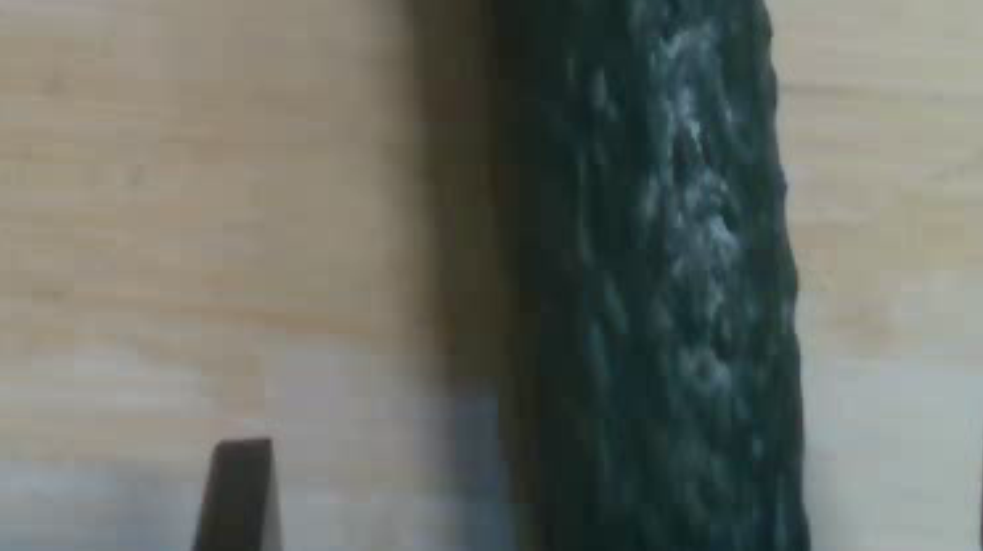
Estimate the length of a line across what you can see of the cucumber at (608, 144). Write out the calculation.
Actual size ≈ 3.5 cm
Edge pixels: (502, 156), (775, 126)
Apparent size = √((775 - 502)² + (156 - 126)²) = 275 px
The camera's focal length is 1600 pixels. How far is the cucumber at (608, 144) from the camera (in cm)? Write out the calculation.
Depth = focal length · actual size / apparent size = 1600 · 3.5 / 275 = 20.4 cm
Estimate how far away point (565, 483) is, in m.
0.202
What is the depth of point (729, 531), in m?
0.195
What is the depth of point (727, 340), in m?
0.197
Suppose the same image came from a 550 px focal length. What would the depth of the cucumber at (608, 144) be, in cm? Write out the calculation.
Depth = focal length · actual size / apparent size = 550 · 3.5 / 275 = 7.0 cm
